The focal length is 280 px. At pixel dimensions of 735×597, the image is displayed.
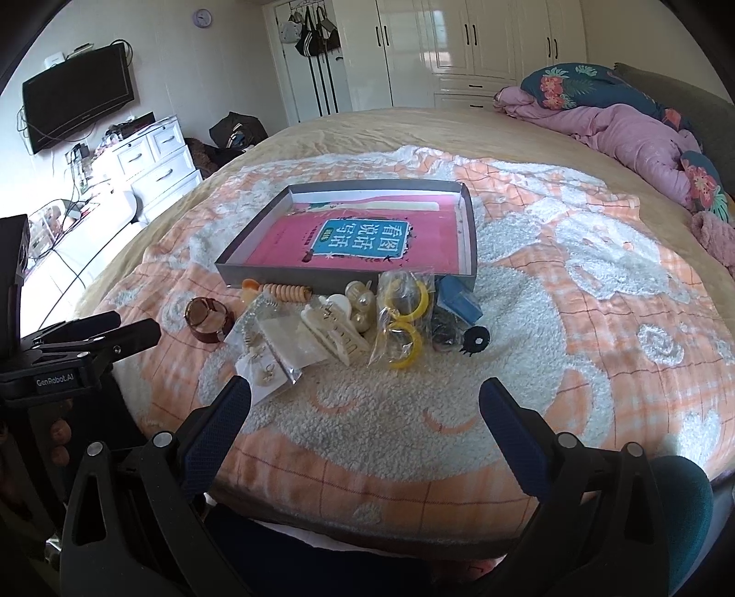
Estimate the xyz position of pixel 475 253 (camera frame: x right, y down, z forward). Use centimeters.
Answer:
(11.1, -5.0, 26.7)

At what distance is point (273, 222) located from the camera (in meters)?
0.432

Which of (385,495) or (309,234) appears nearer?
(385,495)

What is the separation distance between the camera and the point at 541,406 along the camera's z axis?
17.4cm

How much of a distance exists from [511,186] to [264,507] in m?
0.561

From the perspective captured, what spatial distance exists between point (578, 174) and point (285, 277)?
673mm

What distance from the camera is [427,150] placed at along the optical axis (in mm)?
543

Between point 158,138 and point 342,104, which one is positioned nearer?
point 158,138

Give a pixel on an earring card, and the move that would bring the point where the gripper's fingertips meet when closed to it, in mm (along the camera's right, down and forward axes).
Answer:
(264, 373), offset (-87, 24, 96)

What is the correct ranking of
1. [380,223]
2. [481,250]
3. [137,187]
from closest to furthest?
[481,250]
[380,223]
[137,187]

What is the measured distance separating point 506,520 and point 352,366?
0.177 metres

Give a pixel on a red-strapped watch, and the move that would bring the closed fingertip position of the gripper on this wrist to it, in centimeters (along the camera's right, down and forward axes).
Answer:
(206, 320), offset (-17.9, -1.6, 15.4)

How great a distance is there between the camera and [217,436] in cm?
7.6

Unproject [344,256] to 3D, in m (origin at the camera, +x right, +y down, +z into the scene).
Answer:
(-0.025, -0.057, 0.344)

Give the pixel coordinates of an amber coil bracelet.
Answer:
(285,291)

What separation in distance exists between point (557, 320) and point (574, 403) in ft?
0.284

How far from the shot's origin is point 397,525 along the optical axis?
0.157 meters

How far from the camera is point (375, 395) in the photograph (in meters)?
0.205

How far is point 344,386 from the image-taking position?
0.217 metres

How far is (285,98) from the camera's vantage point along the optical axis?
8.977 feet
